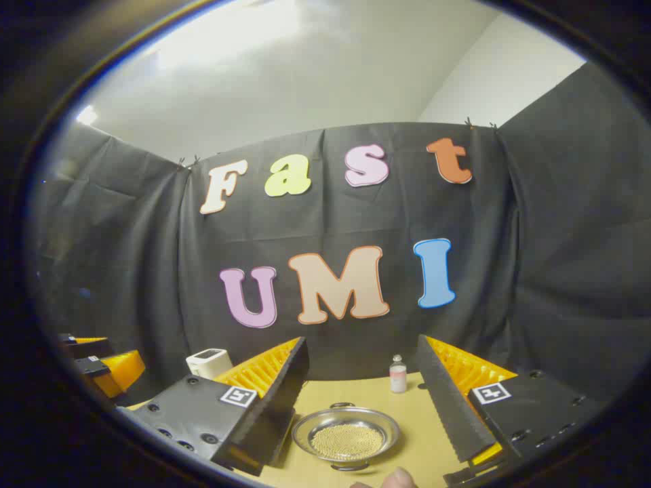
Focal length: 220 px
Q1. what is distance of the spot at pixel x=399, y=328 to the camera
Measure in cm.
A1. 79.8 centimeters

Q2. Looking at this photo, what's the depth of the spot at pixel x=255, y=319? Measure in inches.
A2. 33.9 inches

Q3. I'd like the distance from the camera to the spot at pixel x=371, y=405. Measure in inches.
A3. 22.0 inches

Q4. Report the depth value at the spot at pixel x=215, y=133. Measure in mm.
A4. 1057 millimeters

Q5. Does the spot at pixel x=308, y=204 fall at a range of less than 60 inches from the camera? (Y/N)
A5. Y

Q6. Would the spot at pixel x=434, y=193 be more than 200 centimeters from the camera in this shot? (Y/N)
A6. N

